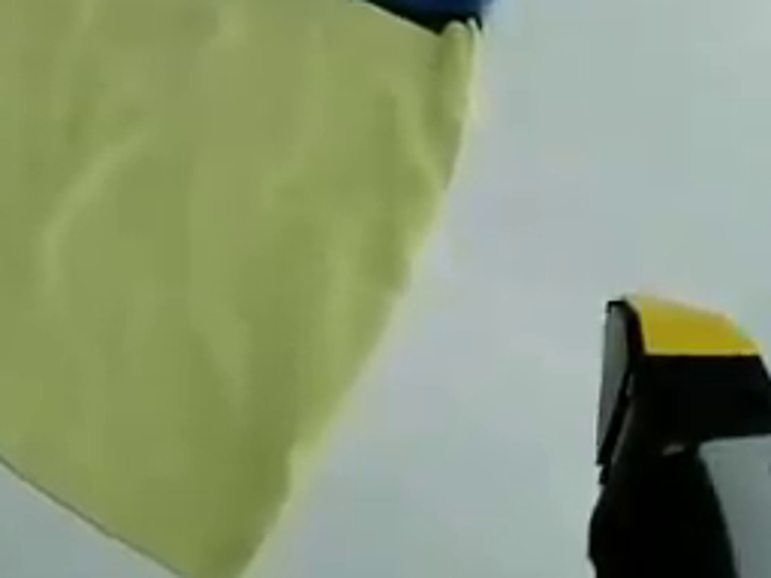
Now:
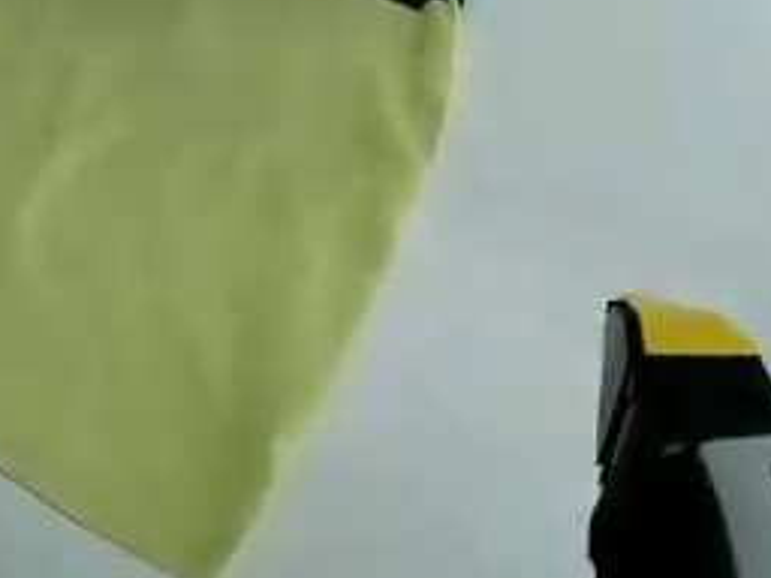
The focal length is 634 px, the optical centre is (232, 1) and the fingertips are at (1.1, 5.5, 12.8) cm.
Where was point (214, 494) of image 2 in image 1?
[230, 502]
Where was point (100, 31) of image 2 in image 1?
[120, 41]
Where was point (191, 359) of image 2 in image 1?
[206, 368]
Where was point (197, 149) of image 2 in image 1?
[216, 162]
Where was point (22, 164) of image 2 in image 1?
[41, 170]
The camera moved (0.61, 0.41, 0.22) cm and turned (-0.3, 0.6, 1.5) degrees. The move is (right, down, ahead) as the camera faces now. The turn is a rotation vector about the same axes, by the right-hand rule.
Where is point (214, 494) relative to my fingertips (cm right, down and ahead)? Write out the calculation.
In image 1: (230, 502)
Lens distortion: too large to triangulate
Depth by eye ≈ 14.1 cm
Right of the camera ≈ -0.5 cm
Down from the camera ≈ 14.1 cm
Offset = (right, down, depth) - fingertips = (-0.5, 14.1, 14.1) - (1.1, 5.5, 12.8) = (-1.6, 8.6, 1.3) cm
Is that point where the fingertips would close? no
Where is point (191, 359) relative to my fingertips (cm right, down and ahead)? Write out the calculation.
In image 1: (206, 368)
Lens distortion: too large to triangulate
Depth by eye ≈ 17.0 cm
Right of the camera ≈ -1.3 cm
Down from the camera ≈ 10.9 cm
Offset = (right, down, depth) - fingertips = (-1.3, 10.9, 17.0) - (1.1, 5.5, 12.8) = (-2.4, 5.4, 4.2) cm
Is that point where the fingertips would close? no
